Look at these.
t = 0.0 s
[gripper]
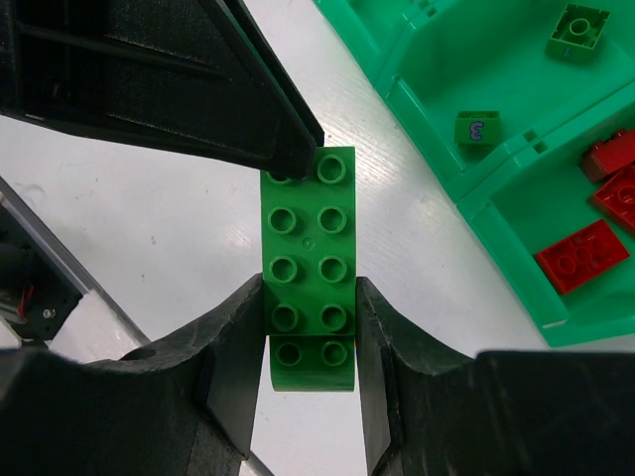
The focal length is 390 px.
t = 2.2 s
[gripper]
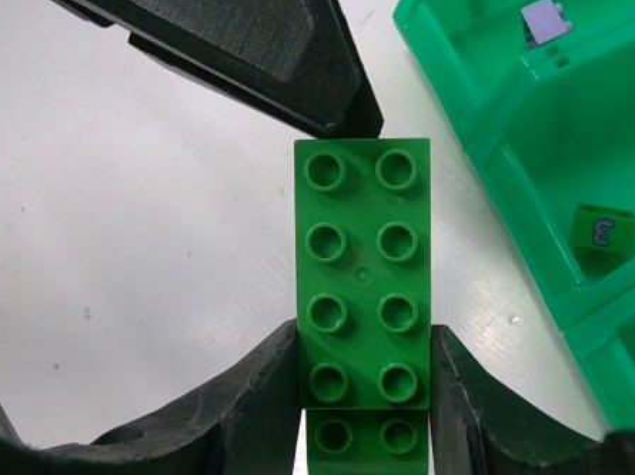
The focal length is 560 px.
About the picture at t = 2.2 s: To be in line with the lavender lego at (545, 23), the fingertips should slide 0.101 meters right.
